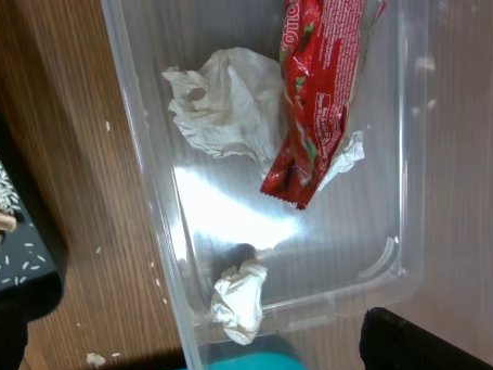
<question>To grab the red wrapper, do I steer left or right?</question>
<answer>Right.</answer>
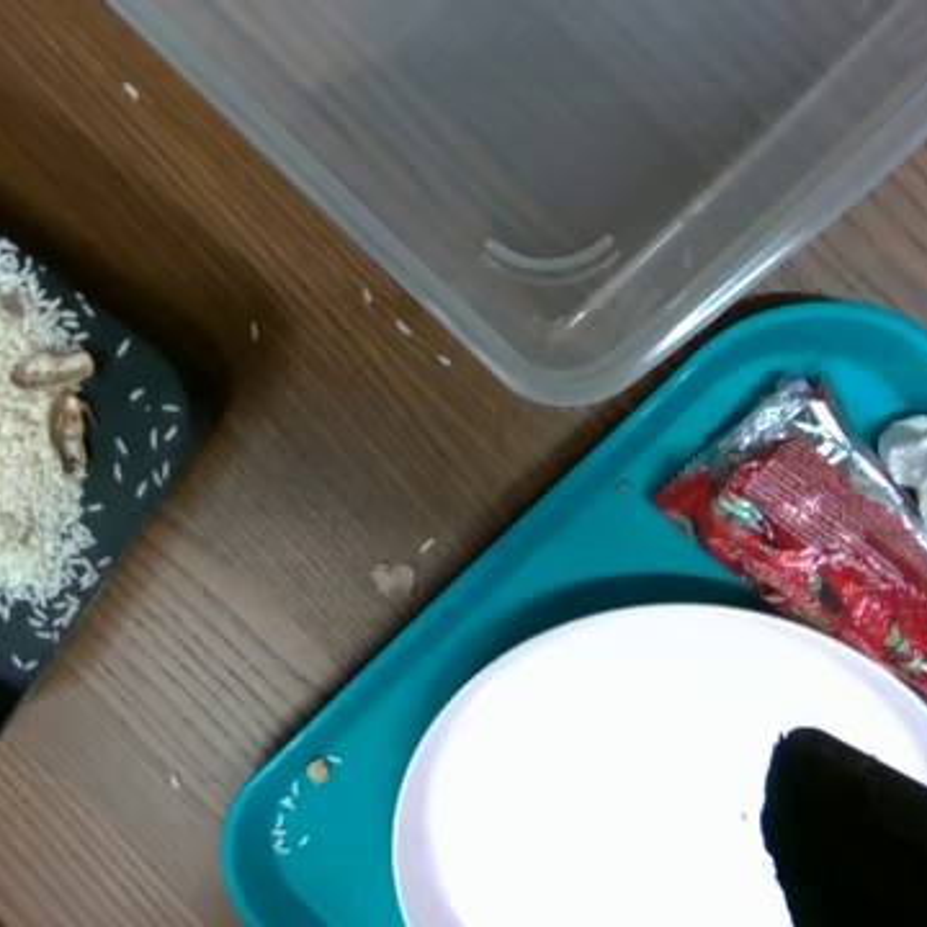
<question>To grab the plate at pixel <588, 771>, do I steer left or right?</question>
<answer>Right.</answer>
